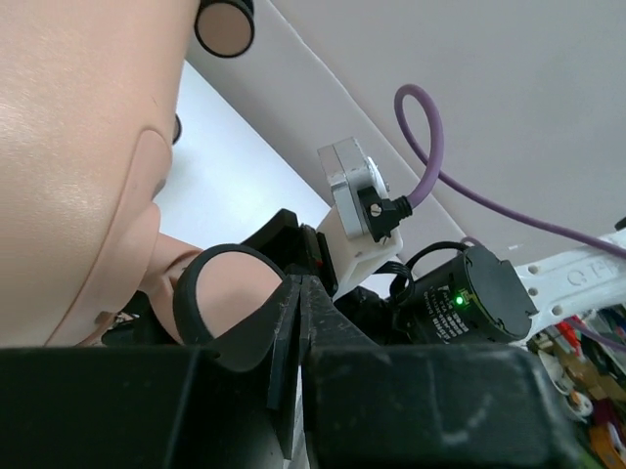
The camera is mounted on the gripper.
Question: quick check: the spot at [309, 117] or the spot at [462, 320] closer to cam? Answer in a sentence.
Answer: Of the spot at [309, 117] and the spot at [462, 320], the lower depth value goes to the spot at [462, 320].

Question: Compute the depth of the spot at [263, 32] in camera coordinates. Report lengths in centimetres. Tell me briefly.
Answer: The spot at [263, 32] sits 58.8 cm from the camera.

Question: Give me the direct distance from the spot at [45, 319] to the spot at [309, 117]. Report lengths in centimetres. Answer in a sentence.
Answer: A straight line from the spot at [45, 319] to the spot at [309, 117] would be 55.9 cm long.

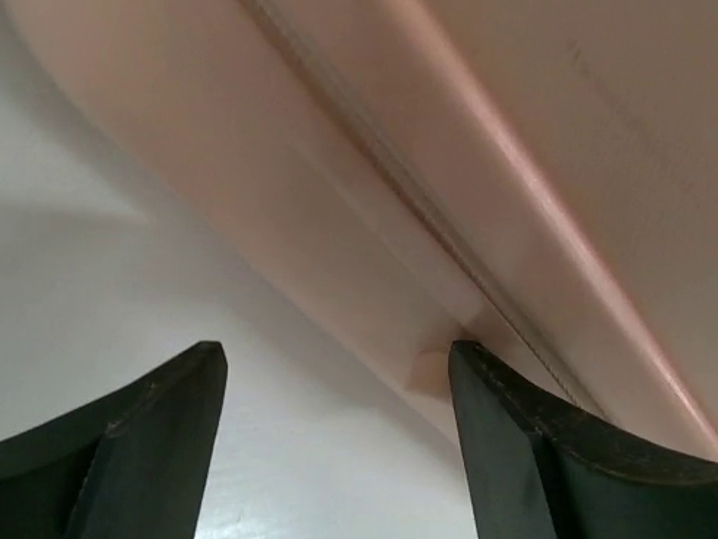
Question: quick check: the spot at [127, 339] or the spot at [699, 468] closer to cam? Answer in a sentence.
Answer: Of the spot at [127, 339] and the spot at [699, 468], the lower depth value goes to the spot at [699, 468].

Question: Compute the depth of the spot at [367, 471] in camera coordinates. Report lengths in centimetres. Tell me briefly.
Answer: The spot at [367, 471] sits 22.9 cm from the camera.

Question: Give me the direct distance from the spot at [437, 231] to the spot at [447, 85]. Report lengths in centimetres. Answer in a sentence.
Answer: A straight line from the spot at [437, 231] to the spot at [447, 85] would be 3.1 cm long.

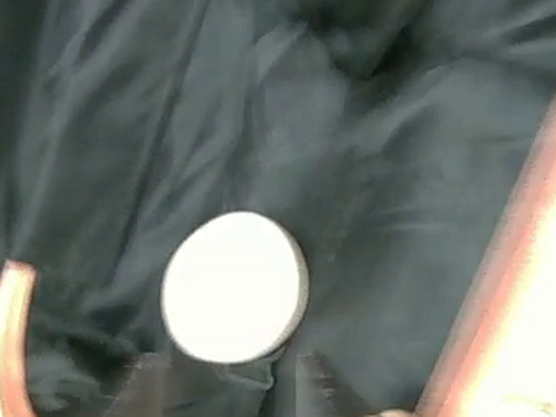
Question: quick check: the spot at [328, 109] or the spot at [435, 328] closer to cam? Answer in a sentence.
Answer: Of the spot at [328, 109] and the spot at [435, 328], the lower depth value goes to the spot at [435, 328].

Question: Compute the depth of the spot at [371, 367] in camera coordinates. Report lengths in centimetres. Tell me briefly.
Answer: The spot at [371, 367] sits 34.6 cm from the camera.

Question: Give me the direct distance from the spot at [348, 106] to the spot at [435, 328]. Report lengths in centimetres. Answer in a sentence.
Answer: A straight line from the spot at [348, 106] to the spot at [435, 328] would be 14.2 cm long.

